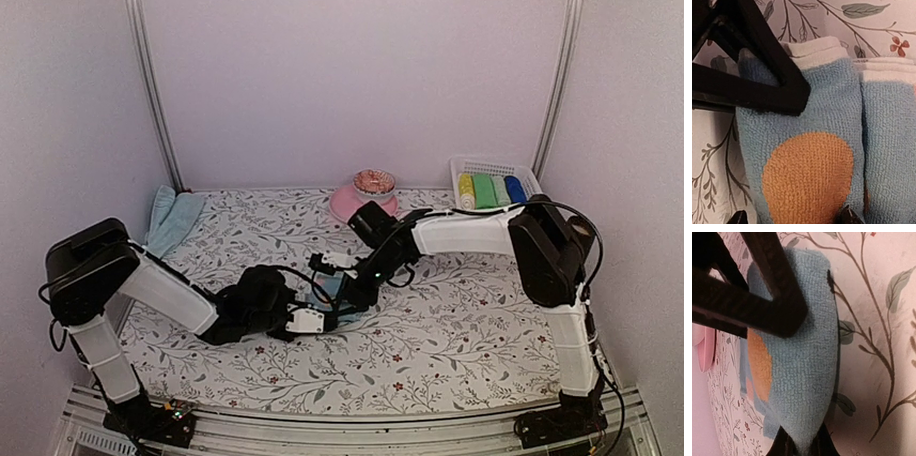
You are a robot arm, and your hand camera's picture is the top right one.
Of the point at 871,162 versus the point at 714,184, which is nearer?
the point at 871,162

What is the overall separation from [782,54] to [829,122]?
3.9cm

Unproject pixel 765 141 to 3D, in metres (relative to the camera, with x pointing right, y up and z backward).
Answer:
(-0.017, -0.013, -0.096)

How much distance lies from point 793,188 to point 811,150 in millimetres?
19

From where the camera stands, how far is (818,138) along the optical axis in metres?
0.10

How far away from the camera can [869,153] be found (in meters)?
0.10

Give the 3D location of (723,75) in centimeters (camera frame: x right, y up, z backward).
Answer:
(-3.1, 1.4, -8.0)

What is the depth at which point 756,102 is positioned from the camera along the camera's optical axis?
9.1cm

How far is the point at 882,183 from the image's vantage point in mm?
102

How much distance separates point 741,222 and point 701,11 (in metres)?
0.09

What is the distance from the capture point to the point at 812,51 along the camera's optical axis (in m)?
0.11

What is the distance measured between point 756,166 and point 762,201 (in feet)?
0.05

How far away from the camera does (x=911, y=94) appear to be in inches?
4.21

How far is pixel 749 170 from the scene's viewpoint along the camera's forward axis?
9.5 cm

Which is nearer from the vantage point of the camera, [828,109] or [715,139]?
[828,109]

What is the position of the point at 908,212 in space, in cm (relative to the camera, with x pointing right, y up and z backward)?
(5.5, -5.3, -9.9)

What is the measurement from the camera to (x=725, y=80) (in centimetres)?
8.1

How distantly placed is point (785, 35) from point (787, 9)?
0.02 m

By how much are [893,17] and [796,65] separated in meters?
0.08

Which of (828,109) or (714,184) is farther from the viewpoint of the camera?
(714,184)

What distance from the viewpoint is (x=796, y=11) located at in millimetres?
146
